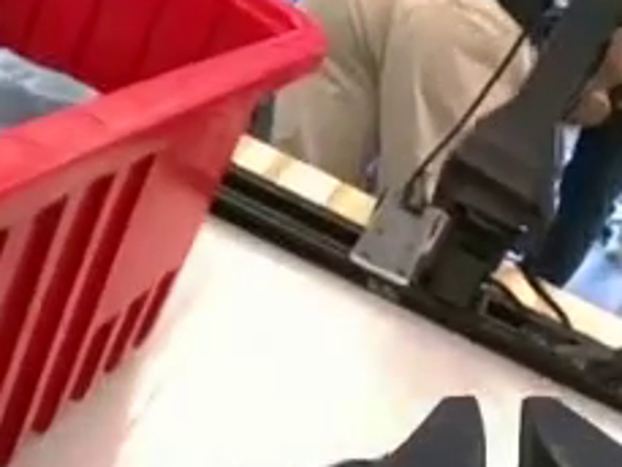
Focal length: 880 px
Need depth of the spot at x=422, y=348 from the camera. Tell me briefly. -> Roughly 67.0 cm.
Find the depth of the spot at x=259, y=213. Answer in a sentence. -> It's roughly 72.0 cm from the lens.
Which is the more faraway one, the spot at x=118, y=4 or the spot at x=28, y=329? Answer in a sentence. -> The spot at x=118, y=4 is further away.
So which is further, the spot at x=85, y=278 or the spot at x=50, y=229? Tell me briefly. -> The spot at x=85, y=278, I'd say.
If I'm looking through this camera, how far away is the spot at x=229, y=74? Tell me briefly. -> Roughly 35.9 cm from the viewpoint.
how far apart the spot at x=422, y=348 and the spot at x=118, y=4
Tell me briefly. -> Estimated: 32.9 cm.
